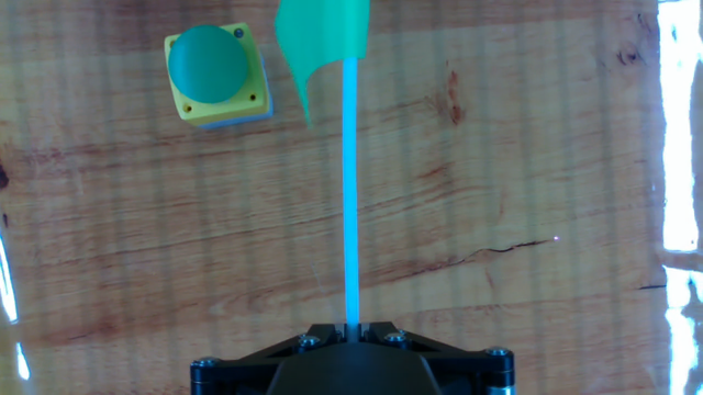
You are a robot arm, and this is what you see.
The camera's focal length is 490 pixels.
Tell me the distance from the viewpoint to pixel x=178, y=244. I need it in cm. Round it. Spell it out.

forty-eight centimetres

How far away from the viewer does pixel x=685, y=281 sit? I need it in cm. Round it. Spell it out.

fifty centimetres

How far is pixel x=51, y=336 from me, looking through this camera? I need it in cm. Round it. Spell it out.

forty-eight centimetres

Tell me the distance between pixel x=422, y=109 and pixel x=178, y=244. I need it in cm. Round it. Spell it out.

twenty-seven centimetres

